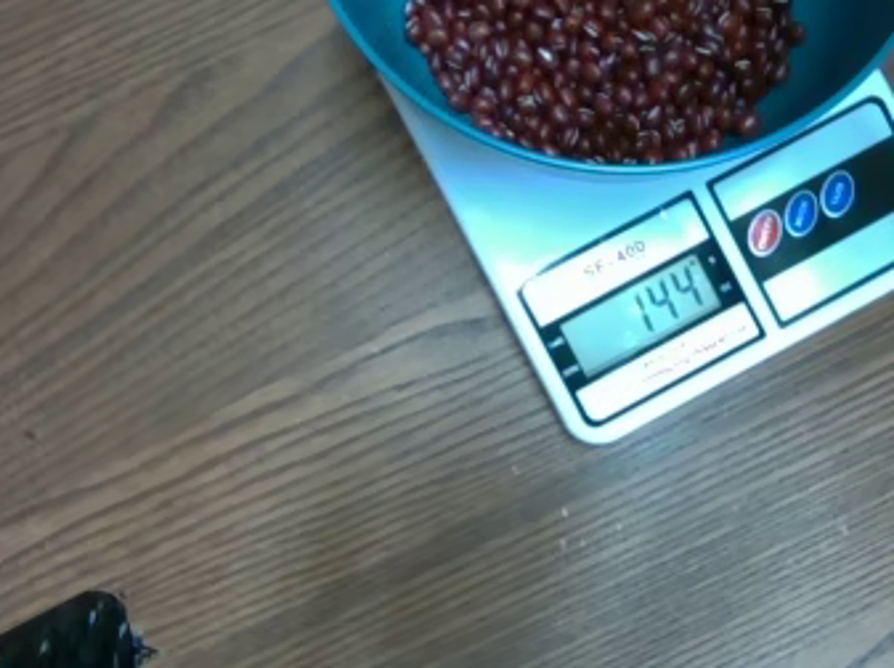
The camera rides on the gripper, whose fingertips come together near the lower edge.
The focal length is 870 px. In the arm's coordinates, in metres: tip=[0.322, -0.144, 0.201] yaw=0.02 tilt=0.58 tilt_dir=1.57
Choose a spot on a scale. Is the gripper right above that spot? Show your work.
Scale: at (669, 274)
Going straight down, the gripper lands at: (548, 510)
Offset right in the picture ≈ 0.041 m
Offset up in the picture ≈ 0.080 m
Picture right, in the arm's axes = (cos(yaw), sin(yaw)) = (cos(0.02), sin(0.02)) = (1.000, 0.020)
Picture up, in the arm's axes = (-sin(yaw), cos(yaw)) = (-0.020, 1.000)
Move = offset right · picture right + offset up · picture up = 0.041 · (1.000, 0.020) + 0.080 · (-0.020, 1.000) = (0.039, 0.081) m
Target = tip + move = (0.322, -0.144) + (0.039, 0.081) = (0.361, -0.063) m
Distance to move = √(0.039² + 0.081²) = 0.090 m
Lined up (within 0.02 m)? 0.090 ≥ 0.02, so no
